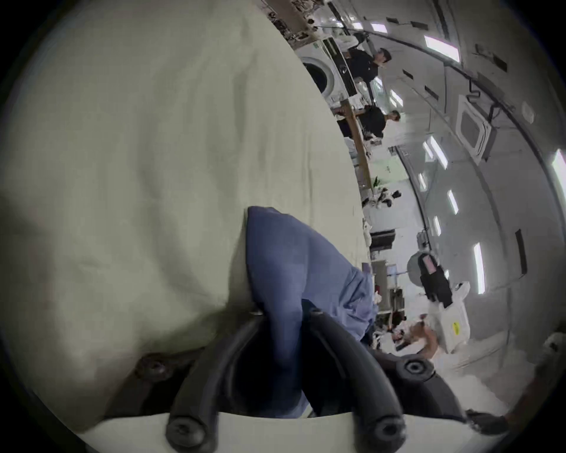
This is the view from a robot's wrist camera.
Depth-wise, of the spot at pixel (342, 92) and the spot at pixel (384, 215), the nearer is the spot at pixel (342, 92).
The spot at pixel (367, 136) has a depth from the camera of 372cm.
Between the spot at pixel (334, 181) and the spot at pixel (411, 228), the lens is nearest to the spot at pixel (334, 181).
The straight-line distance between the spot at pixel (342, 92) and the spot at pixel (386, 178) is 439cm.
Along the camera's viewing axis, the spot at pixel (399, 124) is 476cm out.
